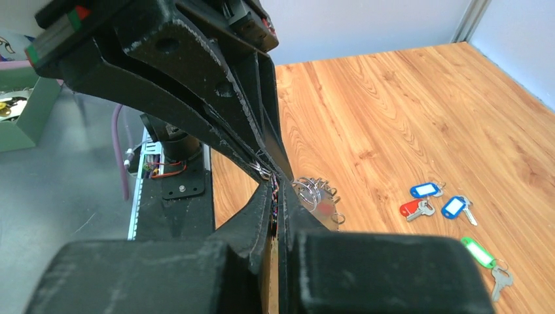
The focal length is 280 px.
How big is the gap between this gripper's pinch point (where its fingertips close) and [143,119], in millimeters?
341

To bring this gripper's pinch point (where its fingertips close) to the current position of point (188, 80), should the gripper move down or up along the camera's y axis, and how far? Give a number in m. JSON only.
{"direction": "up", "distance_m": 0.048}

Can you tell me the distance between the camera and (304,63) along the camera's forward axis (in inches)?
28.01

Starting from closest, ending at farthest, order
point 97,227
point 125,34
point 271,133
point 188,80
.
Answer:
point 125,34 → point 188,80 → point 271,133 → point 97,227

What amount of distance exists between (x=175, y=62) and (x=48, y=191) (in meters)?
0.530

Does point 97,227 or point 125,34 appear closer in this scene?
point 125,34

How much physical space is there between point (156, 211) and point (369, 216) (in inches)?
13.38

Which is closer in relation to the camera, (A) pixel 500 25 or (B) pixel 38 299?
(B) pixel 38 299

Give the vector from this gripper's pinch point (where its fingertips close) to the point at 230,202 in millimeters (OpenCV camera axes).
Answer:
(-68, 59, 313)

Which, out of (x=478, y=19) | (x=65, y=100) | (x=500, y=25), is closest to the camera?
(x=65, y=100)

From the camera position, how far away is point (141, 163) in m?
0.517

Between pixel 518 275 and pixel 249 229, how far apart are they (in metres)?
0.472

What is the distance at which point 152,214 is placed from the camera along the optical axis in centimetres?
44.6

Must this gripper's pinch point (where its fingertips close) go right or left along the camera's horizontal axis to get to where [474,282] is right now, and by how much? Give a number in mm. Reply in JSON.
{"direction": "right", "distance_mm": 28}

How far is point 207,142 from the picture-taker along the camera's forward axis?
142 mm

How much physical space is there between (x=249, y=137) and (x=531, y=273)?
1.530 feet

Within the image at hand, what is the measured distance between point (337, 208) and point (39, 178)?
0.527 meters

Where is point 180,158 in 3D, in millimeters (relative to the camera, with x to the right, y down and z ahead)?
(-167, 6, 497)

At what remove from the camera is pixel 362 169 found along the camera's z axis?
1.631 ft

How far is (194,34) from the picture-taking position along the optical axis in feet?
0.303

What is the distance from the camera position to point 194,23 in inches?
3.99

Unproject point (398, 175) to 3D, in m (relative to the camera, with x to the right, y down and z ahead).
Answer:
(0.216, 0.035, 0.487)

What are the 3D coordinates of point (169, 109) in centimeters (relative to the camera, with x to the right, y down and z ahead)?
(-4.6, -2.0, 12.3)

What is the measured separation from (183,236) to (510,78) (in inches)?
31.26

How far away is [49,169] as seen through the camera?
0.511m

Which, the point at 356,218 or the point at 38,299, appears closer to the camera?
the point at 38,299

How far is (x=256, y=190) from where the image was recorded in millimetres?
128
